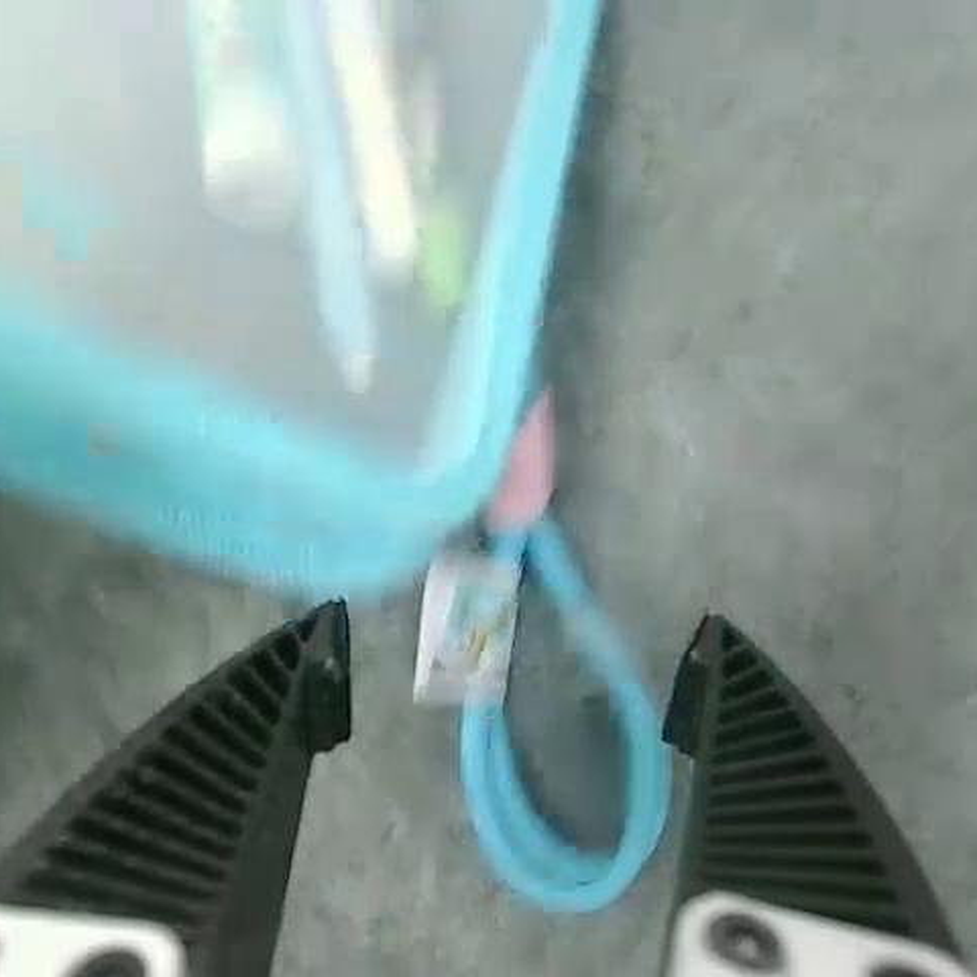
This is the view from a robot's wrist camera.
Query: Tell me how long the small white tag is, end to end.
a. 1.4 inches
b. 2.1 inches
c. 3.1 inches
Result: a.
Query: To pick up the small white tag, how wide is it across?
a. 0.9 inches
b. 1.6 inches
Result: a.
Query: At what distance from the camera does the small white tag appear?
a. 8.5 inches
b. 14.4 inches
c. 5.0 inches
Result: a.
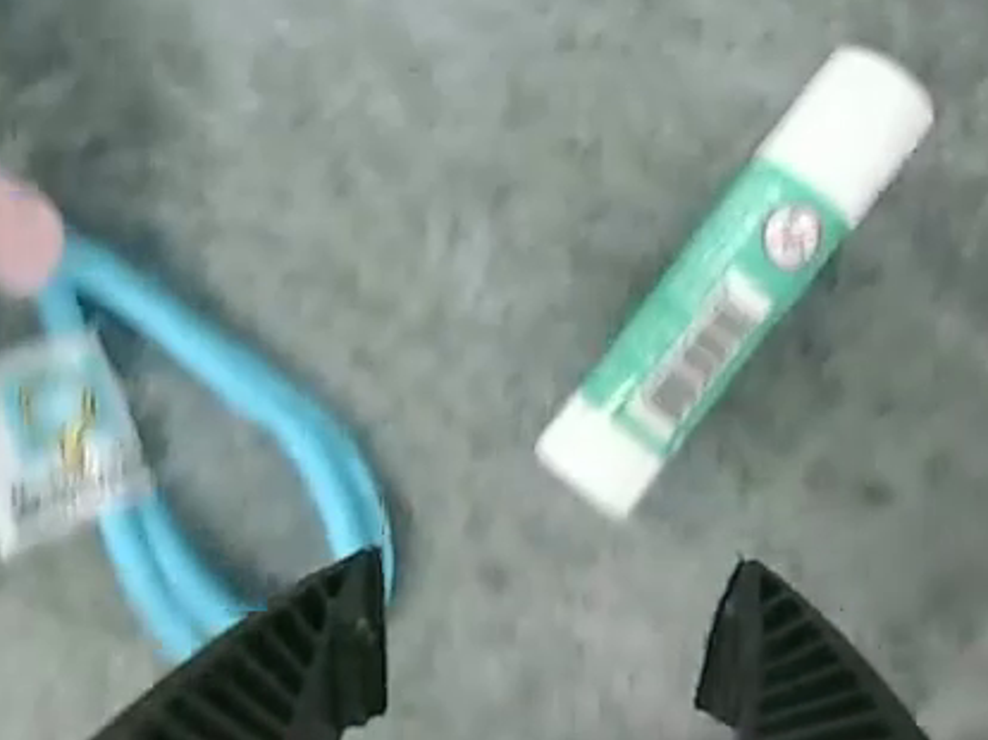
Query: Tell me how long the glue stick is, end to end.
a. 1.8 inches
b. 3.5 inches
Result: b.
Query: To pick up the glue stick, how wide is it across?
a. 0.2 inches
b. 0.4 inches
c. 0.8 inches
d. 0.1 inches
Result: c.
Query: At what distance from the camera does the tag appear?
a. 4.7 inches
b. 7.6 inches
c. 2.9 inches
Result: b.
